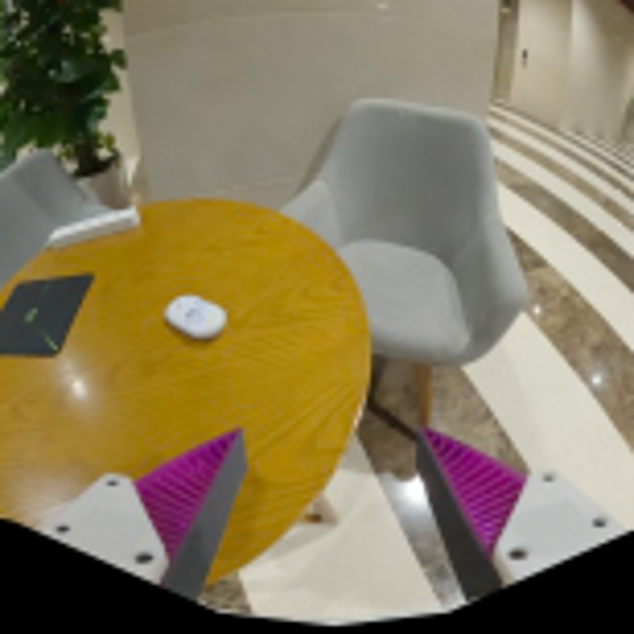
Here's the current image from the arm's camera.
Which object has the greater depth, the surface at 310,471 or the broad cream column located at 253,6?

It would be the broad cream column located at 253,6.

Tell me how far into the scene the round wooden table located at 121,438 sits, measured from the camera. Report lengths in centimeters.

I'd estimate 37 cm.

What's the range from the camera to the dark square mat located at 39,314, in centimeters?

The dark square mat located at 39,314 sits about 52 cm away.

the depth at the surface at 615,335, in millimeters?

Roughly 1496 mm.

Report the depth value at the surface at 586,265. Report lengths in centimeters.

Maybe 193 cm.

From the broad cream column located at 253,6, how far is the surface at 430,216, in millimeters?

921 mm or so.

